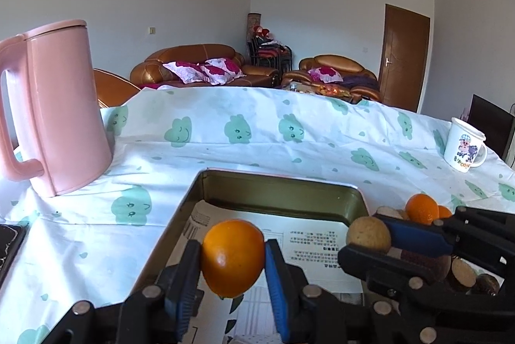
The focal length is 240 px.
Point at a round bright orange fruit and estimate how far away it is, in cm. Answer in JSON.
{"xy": [232, 263], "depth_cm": 10.4}
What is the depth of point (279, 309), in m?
0.076
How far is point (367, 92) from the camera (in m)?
2.811
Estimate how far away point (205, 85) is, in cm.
223.5
